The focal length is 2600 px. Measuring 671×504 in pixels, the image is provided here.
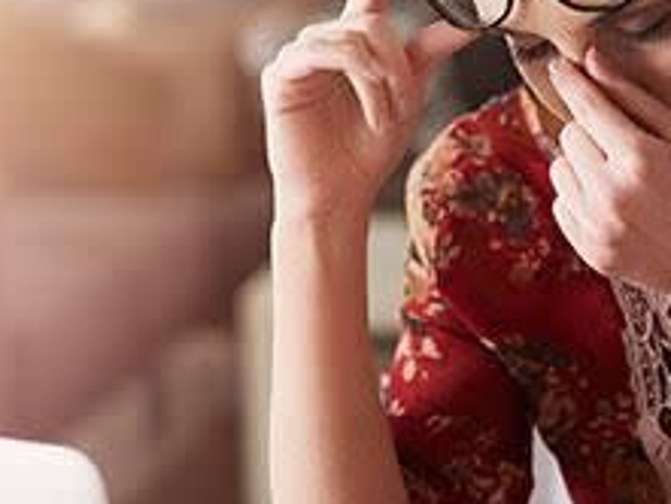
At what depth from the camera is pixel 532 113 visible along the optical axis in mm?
1531

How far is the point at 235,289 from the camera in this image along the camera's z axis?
5.20 metres

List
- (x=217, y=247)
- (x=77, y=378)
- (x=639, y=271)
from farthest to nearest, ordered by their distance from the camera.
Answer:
(x=217, y=247) > (x=77, y=378) > (x=639, y=271)

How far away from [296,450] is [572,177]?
8.1 inches

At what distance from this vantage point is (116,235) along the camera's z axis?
4.79 meters

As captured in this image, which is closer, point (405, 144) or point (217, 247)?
point (405, 144)

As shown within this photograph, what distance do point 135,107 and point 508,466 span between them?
158 inches

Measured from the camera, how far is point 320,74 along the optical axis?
1367 mm

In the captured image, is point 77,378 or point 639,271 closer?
point 639,271

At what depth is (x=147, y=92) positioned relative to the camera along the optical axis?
5.52m

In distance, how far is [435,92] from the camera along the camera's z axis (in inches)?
201

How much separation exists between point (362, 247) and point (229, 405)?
3.88 m

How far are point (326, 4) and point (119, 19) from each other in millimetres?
1109

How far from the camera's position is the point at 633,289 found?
1506mm

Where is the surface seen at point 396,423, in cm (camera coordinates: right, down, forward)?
(3, 10, 146)

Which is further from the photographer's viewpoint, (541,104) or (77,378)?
(77,378)

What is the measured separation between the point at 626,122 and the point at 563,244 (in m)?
0.23

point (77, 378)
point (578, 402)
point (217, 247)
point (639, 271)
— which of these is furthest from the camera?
point (217, 247)

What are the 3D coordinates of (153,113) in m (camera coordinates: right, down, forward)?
(-0.38, -0.29, 5.53)

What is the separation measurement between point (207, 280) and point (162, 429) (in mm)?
325

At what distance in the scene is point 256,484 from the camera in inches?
151

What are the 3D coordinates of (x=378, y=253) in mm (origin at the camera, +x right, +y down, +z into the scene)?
(64, 2, 3917)

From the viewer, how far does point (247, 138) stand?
5736 mm
